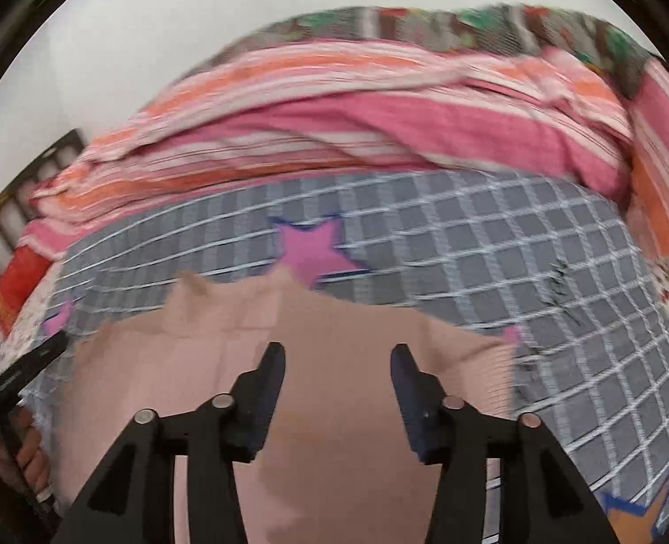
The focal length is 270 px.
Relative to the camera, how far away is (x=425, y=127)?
11.07 inches

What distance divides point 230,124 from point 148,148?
0.636ft

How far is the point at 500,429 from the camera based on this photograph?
0.204 ft

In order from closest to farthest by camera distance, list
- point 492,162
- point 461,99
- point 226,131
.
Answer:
1. point 461,99
2. point 492,162
3. point 226,131

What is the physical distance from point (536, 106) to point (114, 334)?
577 mm

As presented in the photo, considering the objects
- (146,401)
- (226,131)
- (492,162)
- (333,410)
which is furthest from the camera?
(226,131)

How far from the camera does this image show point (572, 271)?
0.642 ft

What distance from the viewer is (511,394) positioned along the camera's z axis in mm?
139

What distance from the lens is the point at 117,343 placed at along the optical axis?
22.2cm

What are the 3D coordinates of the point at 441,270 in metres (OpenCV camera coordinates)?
(0.097, -0.002, 0.234)

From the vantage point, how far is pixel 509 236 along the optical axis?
0.760 feet

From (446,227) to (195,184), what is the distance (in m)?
0.384

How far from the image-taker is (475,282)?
21.7 centimetres

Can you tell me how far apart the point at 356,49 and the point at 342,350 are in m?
0.394

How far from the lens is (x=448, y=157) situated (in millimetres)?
294

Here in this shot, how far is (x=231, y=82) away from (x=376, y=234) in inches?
12.30

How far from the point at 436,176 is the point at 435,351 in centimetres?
20.9

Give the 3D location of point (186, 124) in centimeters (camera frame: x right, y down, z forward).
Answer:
(-22.9, -23.0, 33.1)

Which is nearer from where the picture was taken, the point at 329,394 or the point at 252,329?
the point at 329,394

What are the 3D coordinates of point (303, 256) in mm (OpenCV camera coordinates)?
(-32, -16, 279)

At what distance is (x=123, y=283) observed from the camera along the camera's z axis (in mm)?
316

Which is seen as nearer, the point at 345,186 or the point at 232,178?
the point at 345,186

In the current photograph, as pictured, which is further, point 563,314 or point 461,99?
point 461,99
